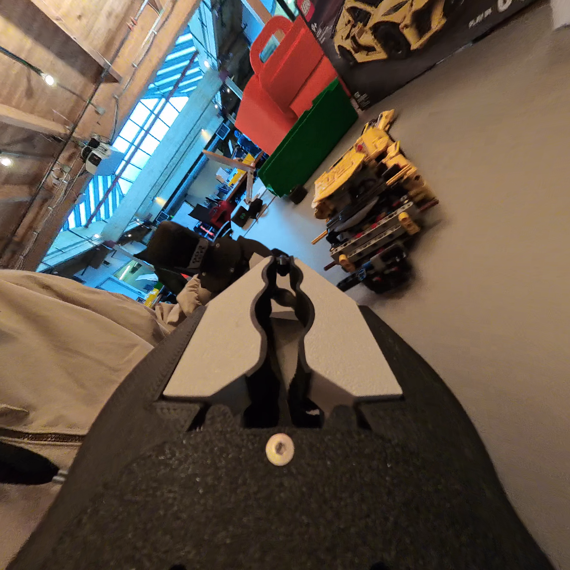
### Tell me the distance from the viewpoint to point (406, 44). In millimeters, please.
414

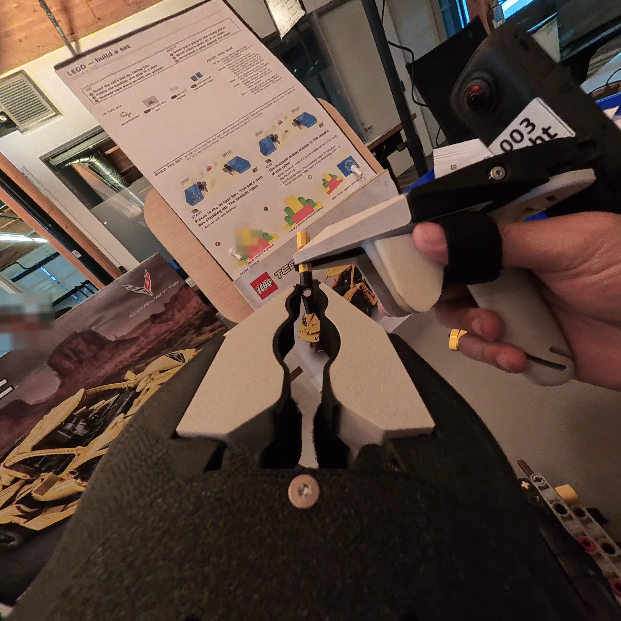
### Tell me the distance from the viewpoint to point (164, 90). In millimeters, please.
383

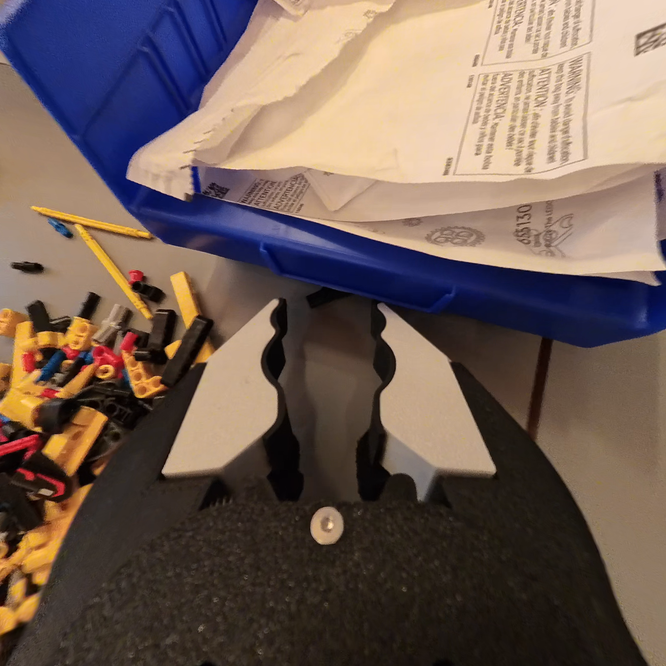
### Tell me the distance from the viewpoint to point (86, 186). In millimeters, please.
191

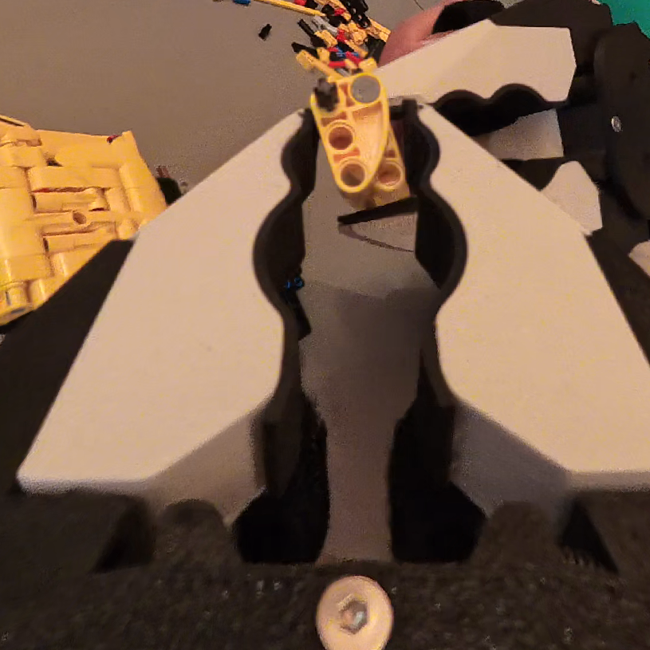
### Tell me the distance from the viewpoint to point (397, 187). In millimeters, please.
132

